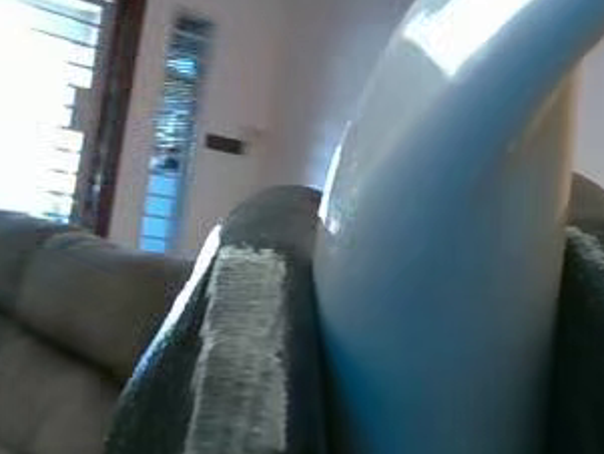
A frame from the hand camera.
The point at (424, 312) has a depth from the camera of 6.3 cm.
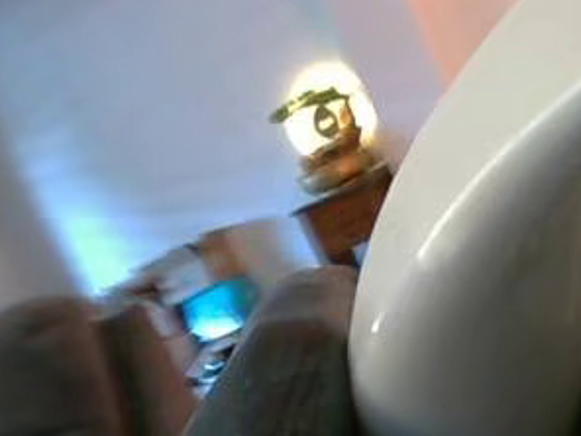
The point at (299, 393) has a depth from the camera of 6.4 cm.
